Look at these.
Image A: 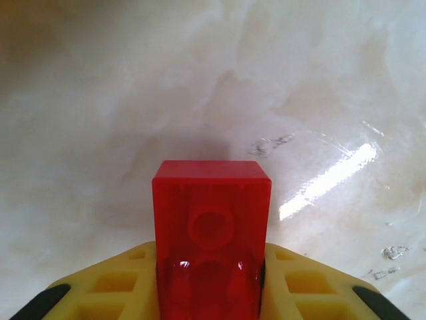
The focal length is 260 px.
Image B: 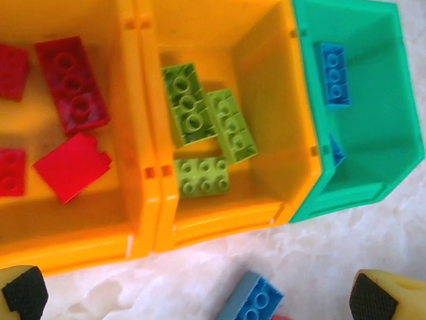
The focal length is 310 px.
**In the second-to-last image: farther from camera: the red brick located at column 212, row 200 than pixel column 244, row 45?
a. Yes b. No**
b.

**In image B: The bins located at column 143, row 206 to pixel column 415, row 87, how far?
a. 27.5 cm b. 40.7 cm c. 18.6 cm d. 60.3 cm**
b.

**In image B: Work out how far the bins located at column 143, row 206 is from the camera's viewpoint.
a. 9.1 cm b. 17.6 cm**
b.

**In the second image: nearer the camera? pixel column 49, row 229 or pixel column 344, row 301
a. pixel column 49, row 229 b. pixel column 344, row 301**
a.

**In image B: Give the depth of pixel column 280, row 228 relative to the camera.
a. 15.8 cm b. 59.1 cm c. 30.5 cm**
c.

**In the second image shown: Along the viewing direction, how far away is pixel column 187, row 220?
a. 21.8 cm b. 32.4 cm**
a.

